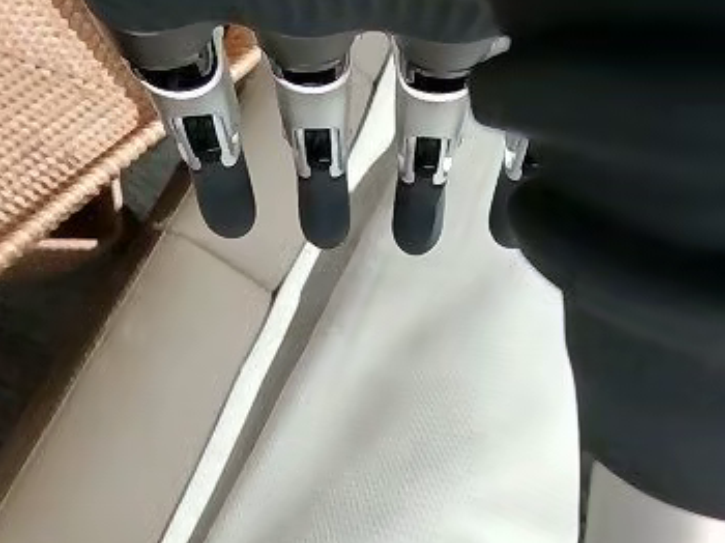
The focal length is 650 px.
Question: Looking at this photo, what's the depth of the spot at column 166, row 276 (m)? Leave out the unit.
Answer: 0.431

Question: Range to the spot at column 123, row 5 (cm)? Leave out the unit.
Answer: 9.0

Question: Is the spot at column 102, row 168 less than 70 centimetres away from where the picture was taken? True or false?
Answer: True.

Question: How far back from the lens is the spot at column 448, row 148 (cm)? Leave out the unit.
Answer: 16.1

